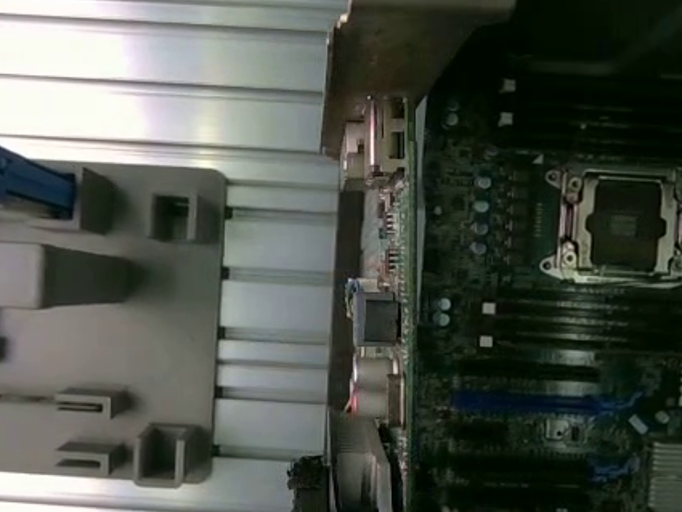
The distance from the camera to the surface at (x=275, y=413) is 41 centimetres.
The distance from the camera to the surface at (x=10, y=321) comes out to 41 centimetres.
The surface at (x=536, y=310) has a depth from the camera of 40 centimetres.
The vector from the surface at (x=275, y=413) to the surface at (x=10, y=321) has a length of 19 centimetres.
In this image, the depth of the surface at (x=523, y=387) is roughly 40 centimetres.
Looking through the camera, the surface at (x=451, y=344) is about 40 centimetres away.
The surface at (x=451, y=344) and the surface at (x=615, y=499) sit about 15 centimetres from each other.
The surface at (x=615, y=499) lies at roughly 40 centimetres from the camera.
